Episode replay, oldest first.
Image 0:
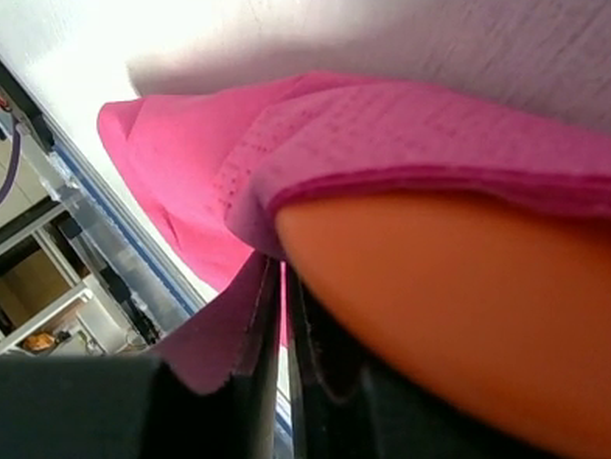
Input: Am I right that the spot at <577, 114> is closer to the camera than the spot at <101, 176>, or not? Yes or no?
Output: Yes.
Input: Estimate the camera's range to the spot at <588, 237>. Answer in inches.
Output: 2.4 in.
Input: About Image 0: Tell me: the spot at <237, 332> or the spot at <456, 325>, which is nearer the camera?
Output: The spot at <456, 325>.
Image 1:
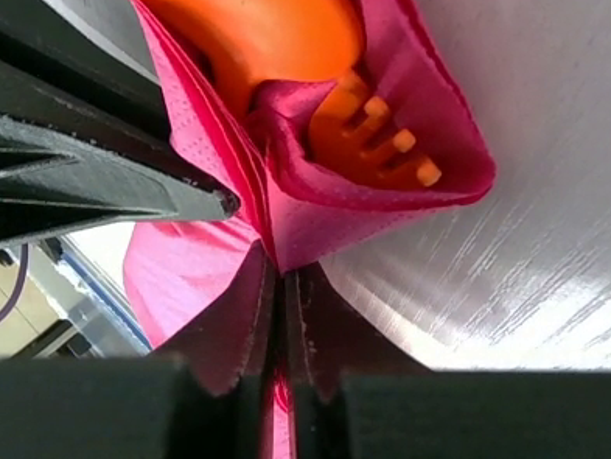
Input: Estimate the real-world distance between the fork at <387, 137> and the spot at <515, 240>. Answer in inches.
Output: 1.1 in.
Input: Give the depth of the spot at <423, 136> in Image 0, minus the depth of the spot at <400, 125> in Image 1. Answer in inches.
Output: -0.8 in.
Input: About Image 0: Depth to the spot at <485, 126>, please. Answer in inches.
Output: 2.7 in.
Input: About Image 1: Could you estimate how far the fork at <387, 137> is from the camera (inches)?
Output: 3.7 in.
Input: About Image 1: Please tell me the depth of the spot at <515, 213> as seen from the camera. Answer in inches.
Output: 3.9 in.
